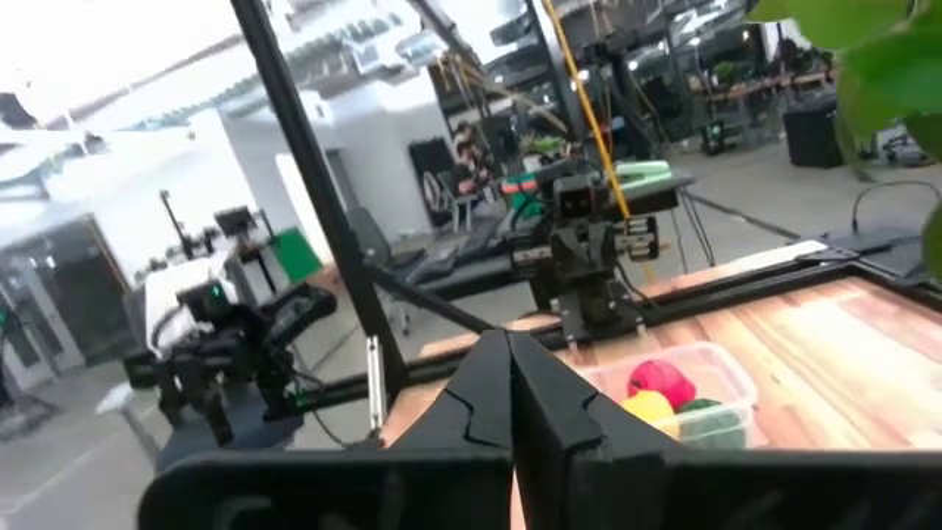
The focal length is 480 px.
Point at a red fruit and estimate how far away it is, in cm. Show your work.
Pixel: (655, 376)
Endpoints: (631, 374), (695, 391)
Size in the image = √((695 − 631)² + (391 − 374)²) = 66 px
Actual size ≈ 6.1 cm
Depth = focal length × actual size ÷ size in the image = 480 × 6.1 ÷ 66 = 44.4 cm
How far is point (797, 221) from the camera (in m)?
3.366
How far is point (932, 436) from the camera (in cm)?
39.6
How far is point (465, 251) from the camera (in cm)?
131.7
